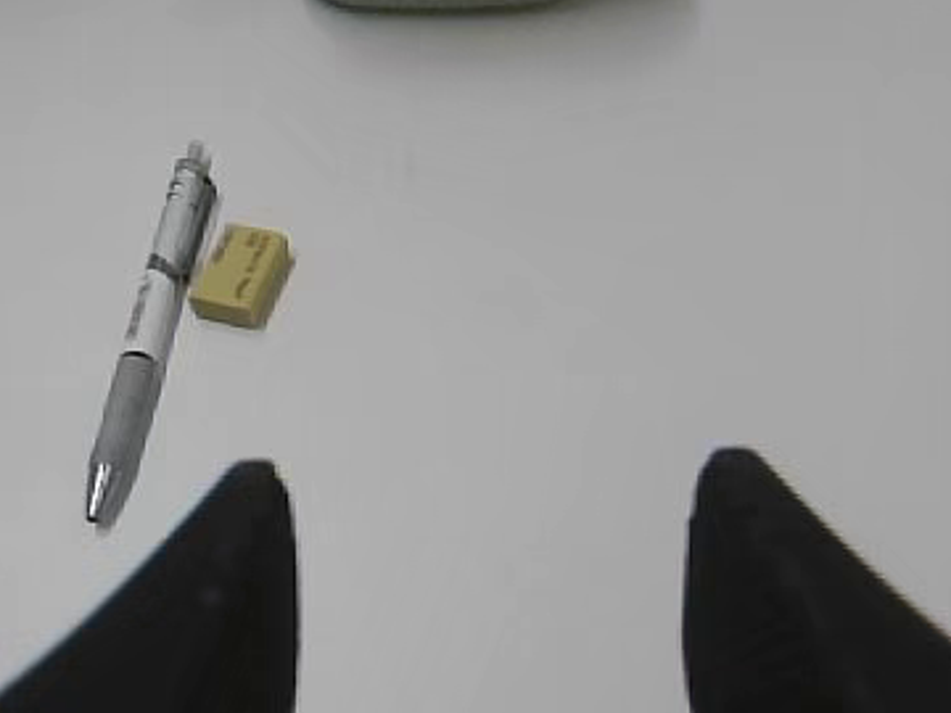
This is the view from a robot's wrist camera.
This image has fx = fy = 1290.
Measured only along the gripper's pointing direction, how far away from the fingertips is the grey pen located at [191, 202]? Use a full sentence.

The along-axis distance from the fingertips to the grey pen located at [191, 202] works out to 307 millimetres.

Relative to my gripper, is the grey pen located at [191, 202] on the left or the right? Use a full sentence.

With the gripper as reference, the grey pen located at [191, 202] sits to the left.

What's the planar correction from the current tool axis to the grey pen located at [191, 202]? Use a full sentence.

The in-plane displacement from the gripper axis to the grey pen located at [191, 202] amounts to 96 millimetres to the left and 80 millimetres down.

